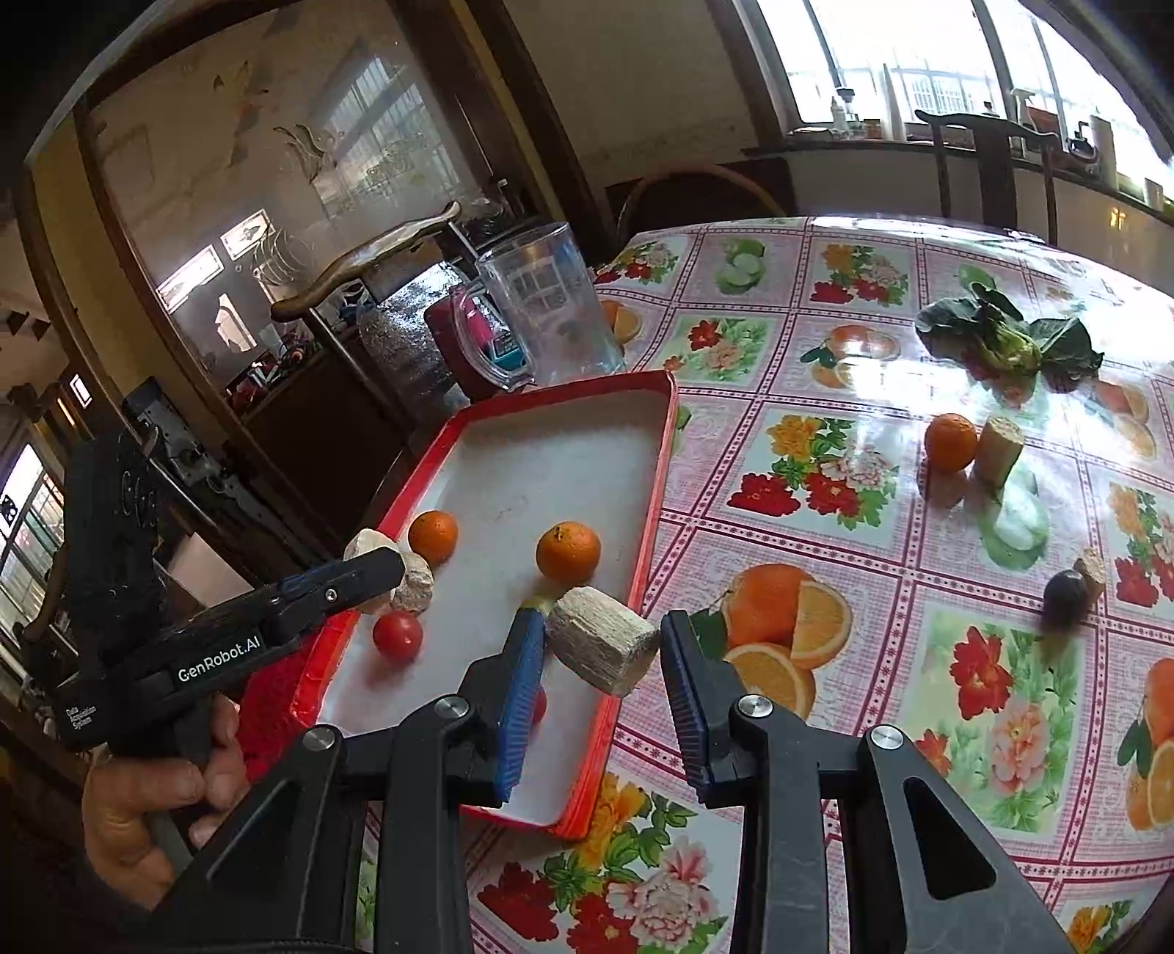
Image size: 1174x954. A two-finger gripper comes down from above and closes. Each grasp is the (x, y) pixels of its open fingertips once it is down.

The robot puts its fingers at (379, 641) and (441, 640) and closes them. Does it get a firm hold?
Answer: Yes

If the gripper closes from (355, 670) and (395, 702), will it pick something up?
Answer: No

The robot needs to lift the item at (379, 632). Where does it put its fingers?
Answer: [[371, 670], [451, 624]]

